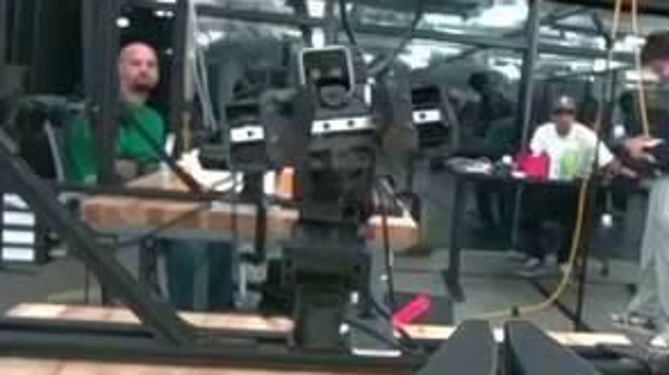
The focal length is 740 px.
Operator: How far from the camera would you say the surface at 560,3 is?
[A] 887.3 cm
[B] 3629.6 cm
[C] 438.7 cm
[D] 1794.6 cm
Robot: C
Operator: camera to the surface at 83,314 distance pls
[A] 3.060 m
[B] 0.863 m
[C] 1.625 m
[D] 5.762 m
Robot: B
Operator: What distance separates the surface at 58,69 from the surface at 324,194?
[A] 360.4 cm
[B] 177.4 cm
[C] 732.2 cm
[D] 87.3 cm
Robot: A
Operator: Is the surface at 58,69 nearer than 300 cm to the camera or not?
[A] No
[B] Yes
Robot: A
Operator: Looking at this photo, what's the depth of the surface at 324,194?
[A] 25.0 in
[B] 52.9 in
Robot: A
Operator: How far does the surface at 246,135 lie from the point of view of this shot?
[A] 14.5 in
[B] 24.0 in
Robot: B
